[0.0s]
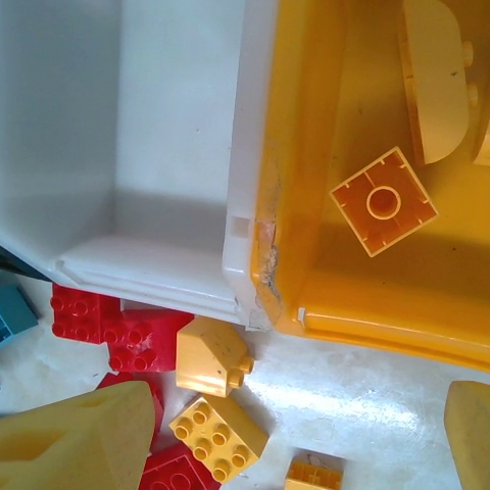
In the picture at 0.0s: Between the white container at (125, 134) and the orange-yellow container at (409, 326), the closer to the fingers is the orange-yellow container.
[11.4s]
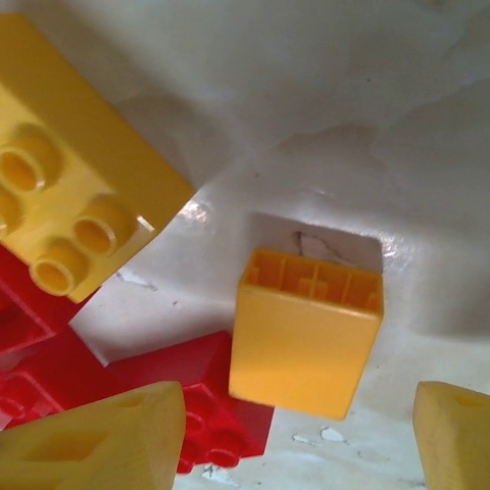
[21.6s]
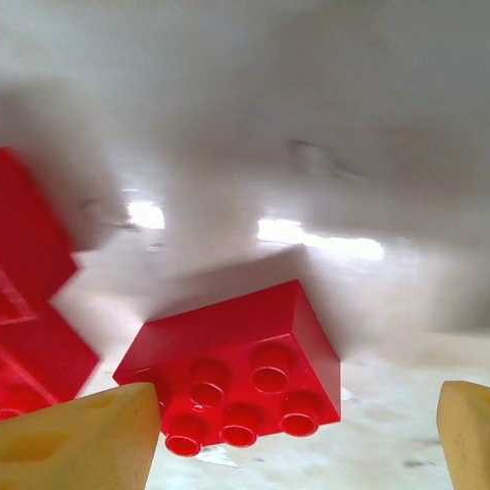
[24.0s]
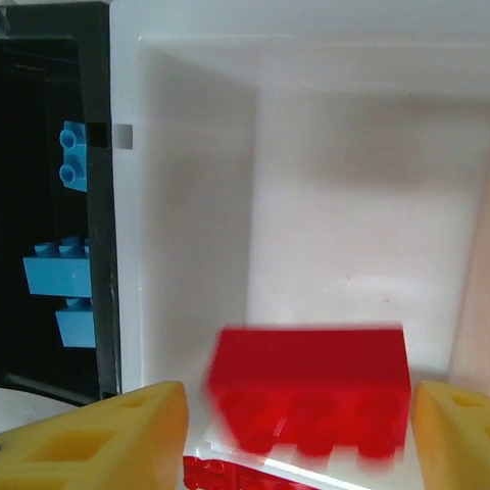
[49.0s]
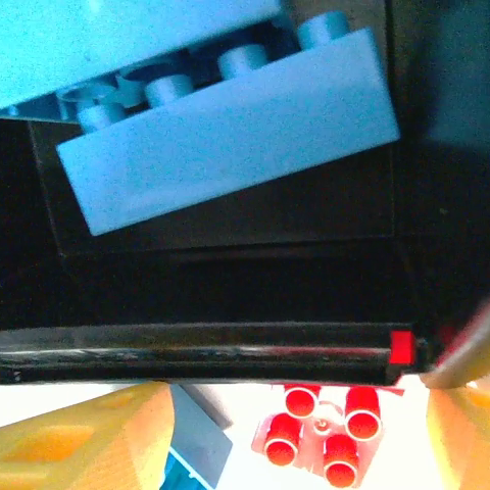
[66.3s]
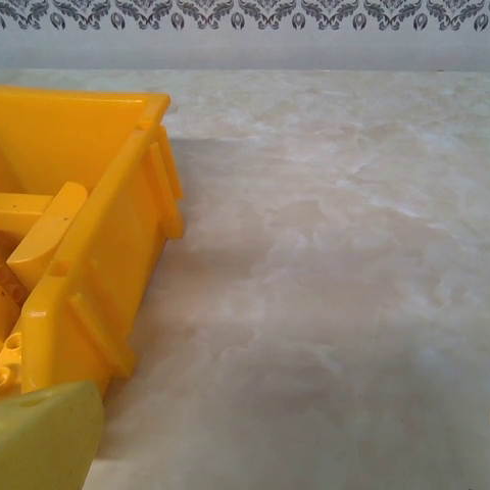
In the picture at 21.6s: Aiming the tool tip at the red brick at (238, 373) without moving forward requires 14 mm left and 5 mm up.
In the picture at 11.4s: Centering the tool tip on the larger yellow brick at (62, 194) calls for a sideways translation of 44 mm left.
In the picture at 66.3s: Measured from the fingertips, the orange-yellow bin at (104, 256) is 105 mm away.
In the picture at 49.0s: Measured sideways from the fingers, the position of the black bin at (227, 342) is 14 mm left.
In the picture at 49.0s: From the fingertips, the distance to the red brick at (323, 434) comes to 20 mm.
